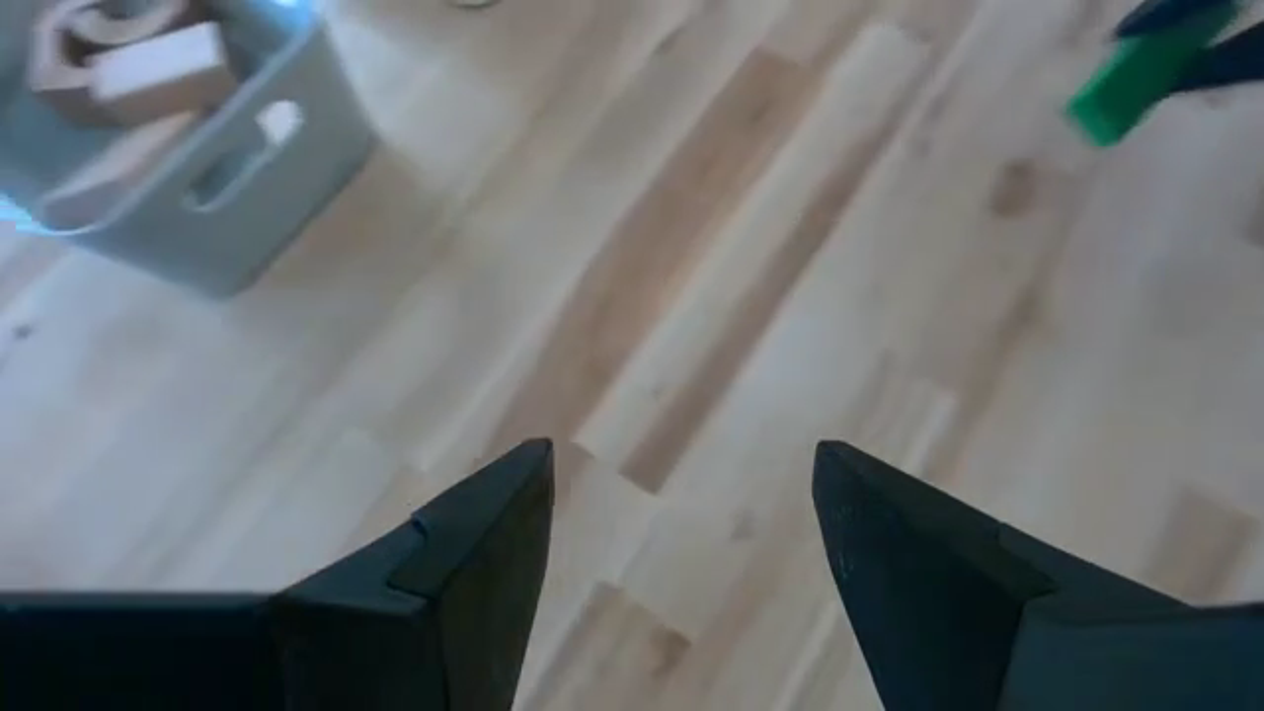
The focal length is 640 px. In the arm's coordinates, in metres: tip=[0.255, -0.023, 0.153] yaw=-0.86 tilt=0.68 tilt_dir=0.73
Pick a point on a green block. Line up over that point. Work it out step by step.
Green block: at (1130, 85)
Spot straight below the gripper: (668, 537)
Gap right in the image: about 0.187 m
Gap up in the image: about 0.169 m
Image right, in the arm's axes = (cos(yaw), sin(yaw)) = (cos(-0.86), sin(-0.86)) = (0.652, -0.758)
Image up, in the arm's axes = (-sin(yaw), cos(yaw)) = (0.758, 0.652)
Move = gap right * image right + gap up * image up = 0.187 * (0.652, -0.758) + 0.169 * (0.758, 0.652) = (0.250, -0.032) m
Goal = tip + move = (0.255, -0.023) + (0.250, -0.032) = (0.505, -0.055) m
Distance to move = sqrt(0.250^2 + (-0.032)^2) = 0.252 m
Lined up before the move (within 0.02 m)? 0.252 >= 0.02, so no
